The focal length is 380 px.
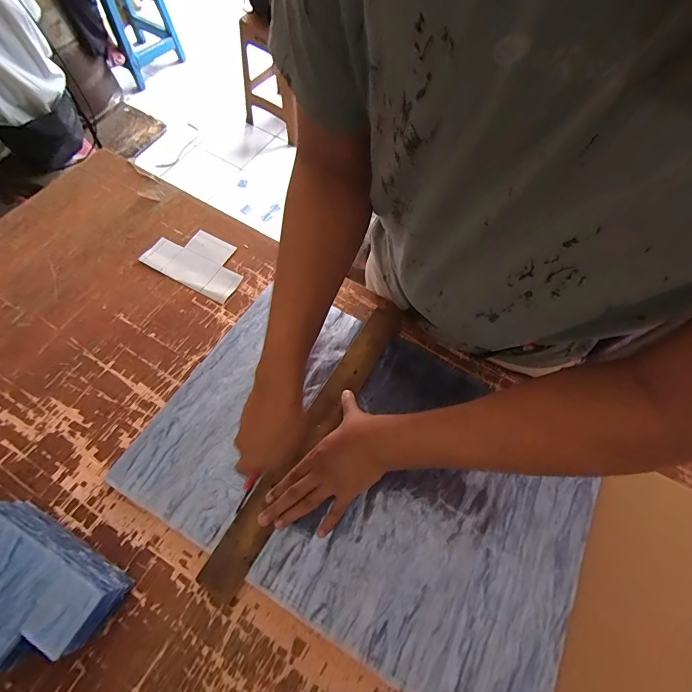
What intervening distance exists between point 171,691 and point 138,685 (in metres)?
0.036

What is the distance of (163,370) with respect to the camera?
553 mm

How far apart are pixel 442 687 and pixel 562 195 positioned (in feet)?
1.608

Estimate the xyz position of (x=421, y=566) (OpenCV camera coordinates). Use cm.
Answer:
(9.1, 26.7, 45.6)

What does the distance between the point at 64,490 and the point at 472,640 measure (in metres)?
0.524

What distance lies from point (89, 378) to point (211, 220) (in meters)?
0.334

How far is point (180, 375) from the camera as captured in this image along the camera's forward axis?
551 millimetres

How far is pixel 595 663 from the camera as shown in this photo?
48.0 centimetres

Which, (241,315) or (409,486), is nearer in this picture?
(409,486)

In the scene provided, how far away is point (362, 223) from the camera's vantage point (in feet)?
1.295

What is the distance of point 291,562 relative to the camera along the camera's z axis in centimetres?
45.2

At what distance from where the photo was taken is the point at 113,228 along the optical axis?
66.4cm

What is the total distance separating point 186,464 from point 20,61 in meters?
1.212

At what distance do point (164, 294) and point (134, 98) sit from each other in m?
2.354

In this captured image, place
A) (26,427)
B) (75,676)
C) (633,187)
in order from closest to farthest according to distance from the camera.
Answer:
(633,187), (75,676), (26,427)

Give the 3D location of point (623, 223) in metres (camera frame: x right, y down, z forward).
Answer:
(0.145, -0.064, 0.197)

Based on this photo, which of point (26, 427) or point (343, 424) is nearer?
point (343, 424)

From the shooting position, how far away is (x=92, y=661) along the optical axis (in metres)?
0.405

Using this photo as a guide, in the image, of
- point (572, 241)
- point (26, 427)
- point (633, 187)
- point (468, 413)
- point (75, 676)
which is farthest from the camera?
point (26, 427)

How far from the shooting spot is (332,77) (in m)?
0.278

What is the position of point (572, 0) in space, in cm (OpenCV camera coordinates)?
(9.1, -13.8, 15.1)

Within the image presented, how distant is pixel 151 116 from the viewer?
2178 mm

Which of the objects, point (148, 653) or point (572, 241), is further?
point (148, 653)
